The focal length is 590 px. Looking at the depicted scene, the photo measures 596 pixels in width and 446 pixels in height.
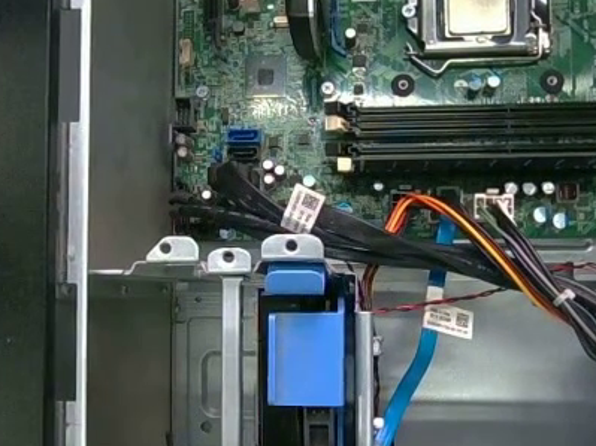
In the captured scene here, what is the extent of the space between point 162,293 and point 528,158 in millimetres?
192

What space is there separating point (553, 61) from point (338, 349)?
22.2cm

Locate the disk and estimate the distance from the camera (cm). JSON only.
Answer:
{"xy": [305, 360], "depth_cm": 16.4}

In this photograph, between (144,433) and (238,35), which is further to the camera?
(238,35)

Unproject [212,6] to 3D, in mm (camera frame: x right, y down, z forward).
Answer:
(-45, -115, 325)

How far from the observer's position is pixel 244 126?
31.8 cm

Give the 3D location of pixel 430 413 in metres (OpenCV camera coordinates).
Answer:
(0.071, 0.103, 0.310)

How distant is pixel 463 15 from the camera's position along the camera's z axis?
31.1 cm

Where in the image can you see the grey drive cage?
(215, 382)

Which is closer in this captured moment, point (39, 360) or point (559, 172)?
point (39, 360)

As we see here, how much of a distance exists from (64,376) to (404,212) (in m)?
0.168

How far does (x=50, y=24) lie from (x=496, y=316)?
0.252 m

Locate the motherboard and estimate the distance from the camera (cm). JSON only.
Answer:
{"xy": [451, 39], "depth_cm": 31.0}

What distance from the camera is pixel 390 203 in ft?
0.988

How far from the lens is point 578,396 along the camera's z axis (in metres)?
0.304

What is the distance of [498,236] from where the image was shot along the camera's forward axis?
26.7 cm

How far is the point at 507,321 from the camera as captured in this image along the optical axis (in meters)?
0.313

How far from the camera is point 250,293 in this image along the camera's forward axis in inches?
6.93

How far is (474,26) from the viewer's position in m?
0.309
